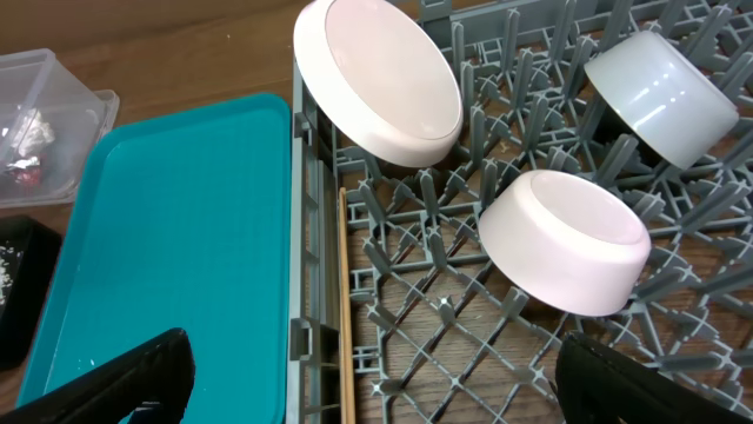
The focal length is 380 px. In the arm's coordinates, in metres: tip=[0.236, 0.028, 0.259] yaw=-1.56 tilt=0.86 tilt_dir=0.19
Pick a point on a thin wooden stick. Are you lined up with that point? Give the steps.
Thin wooden stick: at (346, 331)
Where the gripper would land, going straight down: (436, 370)
Offset right in the image: about -0.075 m
Offset up in the image: about 0.031 m
Image right, in the arm's axes = (cos(yaw), sin(yaw)) = (cos(-1.56), sin(-1.56)) = (0.011, -1.000)
Image up, in the arm's axes = (-sin(yaw), cos(yaw)) = (1.000, 0.011)
Move = offset right * image right + offset up * image up = -0.075 * (0.011, -1.000) + 0.031 * (1.000, 0.011) = (0.030, 0.075) m
Target = tip + move = (0.236, 0.028) + (0.030, 0.075) = (0.266, 0.103) m
Distance to move = sqrt(0.030^2 + 0.075^2) = 0.081 m
Lined up (within 0.02 m)? 0.081 >= 0.02, so no
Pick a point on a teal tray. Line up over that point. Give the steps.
Teal tray: at (173, 263)
Where the gripper would land, going straight down: (436, 370)
Offset right in the image: about -0.295 m
Offset up in the image: about 0.113 m
Image right, in the arm's axes = (cos(yaw), sin(yaw)) = (cos(-1.56), sin(-1.56)) = (0.011, -1.000)
Image up, in the arm's axes = (-sin(yaw), cos(yaw)) = (1.000, 0.011)
Move = offset right * image right + offset up * image up = -0.295 * (0.011, -1.000) + 0.113 * (1.000, 0.011) = (0.110, 0.296) m
Target = tip + move = (0.236, 0.028) + (0.110, 0.296) = (0.346, 0.324) m
Distance to move = sqrt(0.110^2 + 0.296^2) = 0.316 m
Already lined up (within 0.02 m)? 0.316 >= 0.02, so no
